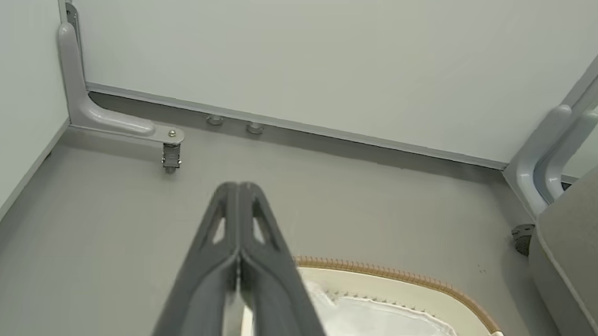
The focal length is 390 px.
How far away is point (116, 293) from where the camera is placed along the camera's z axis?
535mm

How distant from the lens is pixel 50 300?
1.625 ft

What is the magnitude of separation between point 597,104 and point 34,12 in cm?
105.5

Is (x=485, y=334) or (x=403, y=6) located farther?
(x=403, y=6)

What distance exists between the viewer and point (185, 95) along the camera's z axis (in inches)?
32.41

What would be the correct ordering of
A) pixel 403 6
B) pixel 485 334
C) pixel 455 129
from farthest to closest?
pixel 455 129, pixel 403 6, pixel 485 334

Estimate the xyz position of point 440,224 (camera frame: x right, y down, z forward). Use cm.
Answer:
(29.4, 12.1, 86.3)

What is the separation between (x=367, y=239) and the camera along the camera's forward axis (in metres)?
0.775

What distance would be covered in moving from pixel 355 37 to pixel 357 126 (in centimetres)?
19.8

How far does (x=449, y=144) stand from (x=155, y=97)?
65.9 centimetres

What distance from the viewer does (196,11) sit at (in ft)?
2.360

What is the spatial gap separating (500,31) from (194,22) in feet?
1.838

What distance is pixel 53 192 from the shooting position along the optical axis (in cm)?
64.4

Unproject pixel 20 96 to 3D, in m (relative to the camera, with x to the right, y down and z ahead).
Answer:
(-0.400, -0.107, 0.502)

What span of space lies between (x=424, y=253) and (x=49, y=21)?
0.776 m

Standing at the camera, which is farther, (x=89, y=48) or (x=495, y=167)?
(x=495, y=167)

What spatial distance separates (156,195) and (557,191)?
0.857m

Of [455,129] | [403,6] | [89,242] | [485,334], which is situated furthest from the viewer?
[455,129]

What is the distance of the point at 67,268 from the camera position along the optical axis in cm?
54.0

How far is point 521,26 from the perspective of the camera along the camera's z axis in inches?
30.62

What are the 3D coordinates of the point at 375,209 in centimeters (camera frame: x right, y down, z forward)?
(15.8, 8.7, 84.9)

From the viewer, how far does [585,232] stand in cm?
64.1

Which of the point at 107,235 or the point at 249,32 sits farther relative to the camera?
the point at 249,32
